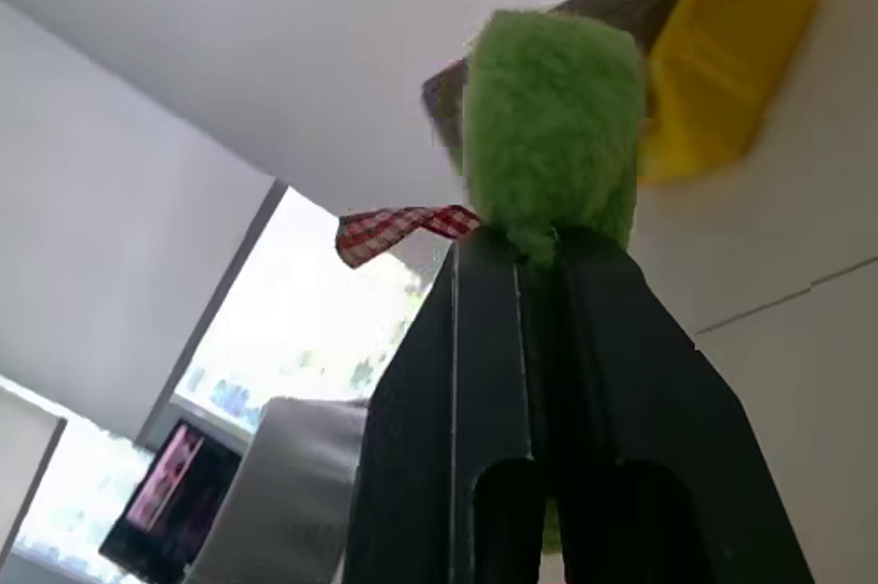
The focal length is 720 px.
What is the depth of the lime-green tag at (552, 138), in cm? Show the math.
True span ≈ 2.3 cm
Edges: (461, 130), (636, 147)
Apparent span = √((636 − 461)² + (147 − 130)²) = 176 px
Depth = focal length × true span ÷ apparent span = 720 × 2.3 ÷ 176 = 9.4 cm
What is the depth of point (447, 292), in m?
0.081
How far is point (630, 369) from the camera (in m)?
0.065
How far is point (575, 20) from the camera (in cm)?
9.9
